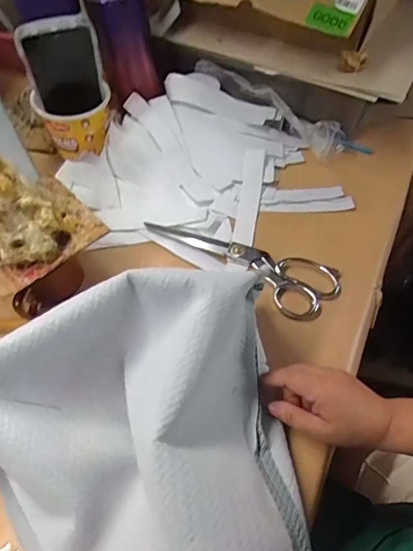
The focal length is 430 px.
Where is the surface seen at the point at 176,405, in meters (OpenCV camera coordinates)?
(-0.022, 0.096, 0.305)

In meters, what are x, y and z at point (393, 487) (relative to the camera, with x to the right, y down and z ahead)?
(0.217, 0.244, 0.455)

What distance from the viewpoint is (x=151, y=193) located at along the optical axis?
1.896 feet

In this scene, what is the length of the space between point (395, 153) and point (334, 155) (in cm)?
10.2

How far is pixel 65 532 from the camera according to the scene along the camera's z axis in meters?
0.315

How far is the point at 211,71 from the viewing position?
0.640 m

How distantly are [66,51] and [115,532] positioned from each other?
0.564 meters

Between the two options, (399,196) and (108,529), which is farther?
(399,196)

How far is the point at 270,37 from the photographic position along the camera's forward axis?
0.599 m

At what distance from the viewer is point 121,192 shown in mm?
586

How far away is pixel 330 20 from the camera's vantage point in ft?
1.719

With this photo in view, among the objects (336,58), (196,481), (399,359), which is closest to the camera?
(196,481)

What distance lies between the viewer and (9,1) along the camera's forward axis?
69.9 cm

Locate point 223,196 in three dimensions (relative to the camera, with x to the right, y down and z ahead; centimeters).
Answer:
(2.3, -9.9, 57.8)

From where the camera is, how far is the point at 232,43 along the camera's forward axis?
0.612 m

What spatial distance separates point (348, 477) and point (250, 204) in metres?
0.379

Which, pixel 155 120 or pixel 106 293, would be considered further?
pixel 155 120

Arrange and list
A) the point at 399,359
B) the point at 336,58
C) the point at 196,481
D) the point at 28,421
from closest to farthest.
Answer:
the point at 196,481, the point at 28,421, the point at 336,58, the point at 399,359

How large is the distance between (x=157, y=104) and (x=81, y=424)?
44.5 cm

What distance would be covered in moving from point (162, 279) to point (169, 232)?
193 millimetres

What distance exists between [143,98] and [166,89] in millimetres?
36

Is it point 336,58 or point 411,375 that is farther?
point 411,375

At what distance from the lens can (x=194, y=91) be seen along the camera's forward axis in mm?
623
